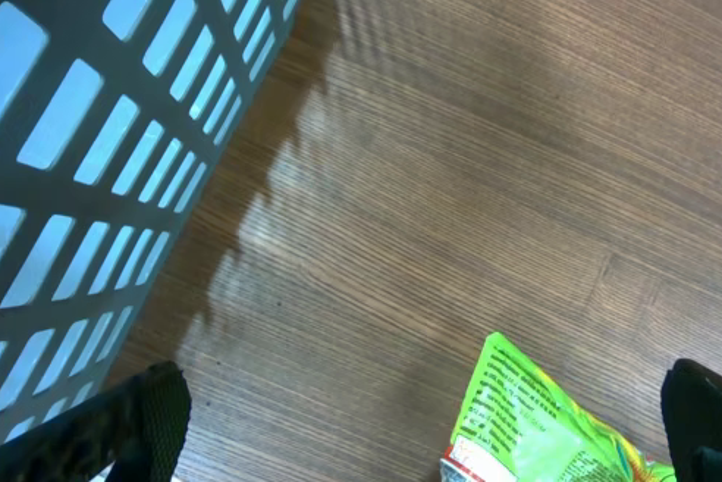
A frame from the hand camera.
I need to point straight at the green packet. How much left/right, how much up/down (mm)? Right by 52 mm, down by 140 mm
gripper pushed 200 mm where it points... still short of the green packet? Nope
